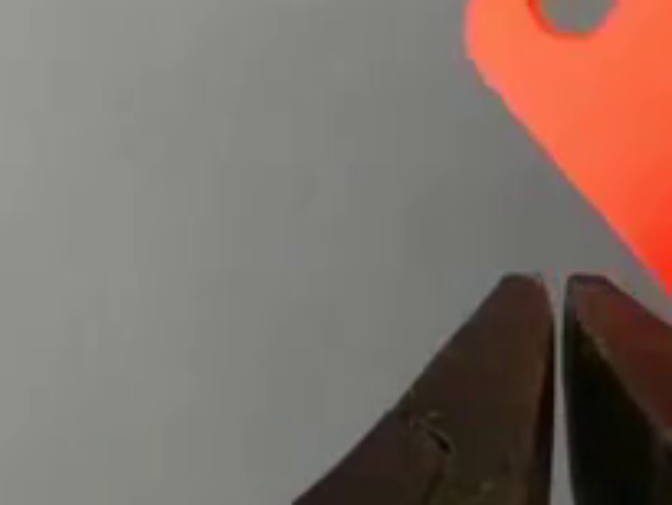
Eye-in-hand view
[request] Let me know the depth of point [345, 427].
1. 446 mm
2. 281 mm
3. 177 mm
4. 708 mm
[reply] 3.
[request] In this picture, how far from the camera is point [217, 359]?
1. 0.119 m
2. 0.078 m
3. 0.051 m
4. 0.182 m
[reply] 4.
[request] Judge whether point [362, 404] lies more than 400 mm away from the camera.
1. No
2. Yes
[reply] 1.
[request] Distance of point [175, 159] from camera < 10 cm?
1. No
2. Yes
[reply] 1.
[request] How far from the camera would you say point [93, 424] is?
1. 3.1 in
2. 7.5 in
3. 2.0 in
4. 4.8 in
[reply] 2.
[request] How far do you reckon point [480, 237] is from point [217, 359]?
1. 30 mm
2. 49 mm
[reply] 2.
